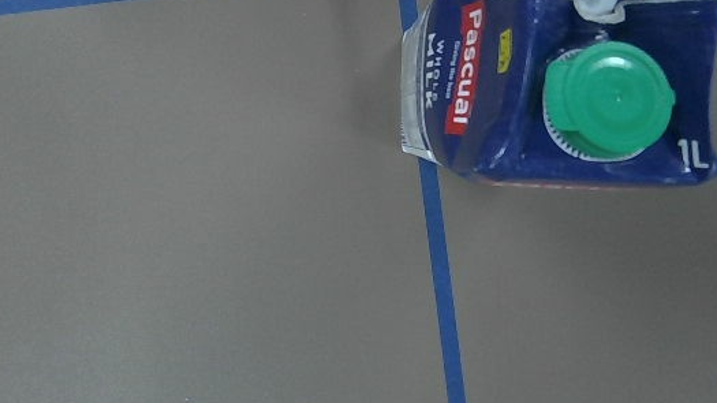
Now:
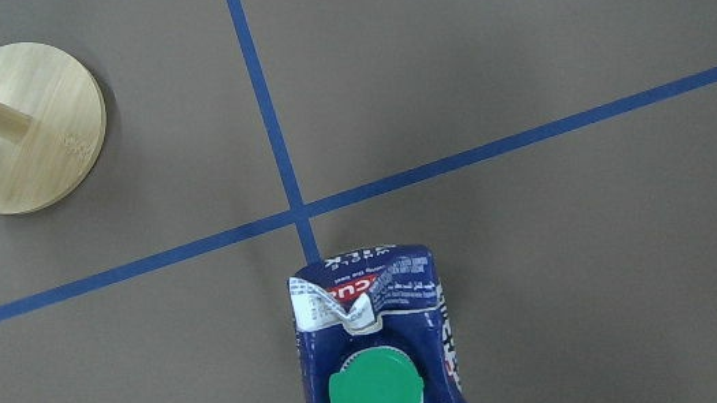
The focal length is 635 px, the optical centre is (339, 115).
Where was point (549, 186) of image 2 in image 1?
out of view
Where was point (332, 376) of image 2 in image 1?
[551, 65]
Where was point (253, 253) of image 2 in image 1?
out of view
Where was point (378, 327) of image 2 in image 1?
[619, 18]
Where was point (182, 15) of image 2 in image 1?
out of view
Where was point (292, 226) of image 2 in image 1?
out of view
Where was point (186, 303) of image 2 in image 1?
[249, 36]
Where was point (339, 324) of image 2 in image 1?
out of view
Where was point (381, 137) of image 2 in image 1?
out of view
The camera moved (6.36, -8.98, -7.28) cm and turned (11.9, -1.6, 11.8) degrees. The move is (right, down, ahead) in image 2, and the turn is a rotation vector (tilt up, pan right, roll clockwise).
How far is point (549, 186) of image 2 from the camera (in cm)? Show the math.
Match in image 1: out of view, so can't triangulate
Depth ≈ 44.7 cm
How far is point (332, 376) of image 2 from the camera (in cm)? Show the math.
Match in image 1: (551, 65)
Lens distortion: small
Without the rotation = (551, 65) rotated by (-11.9, 1.6, -11.8) degrees = (569, 152)
Parallax in x = 569 - 332 = 237 px
Pixels from centre = 569 - 339 = 230 px
Depth = (focal length * move right - pixels from centre * move ahead) / parallax = (635 * 6.36 - 230 * (-7.28)) / 237 = (4038.6 - (-1674.4)) / 237 = 5713 / 237 = 24.1 cm
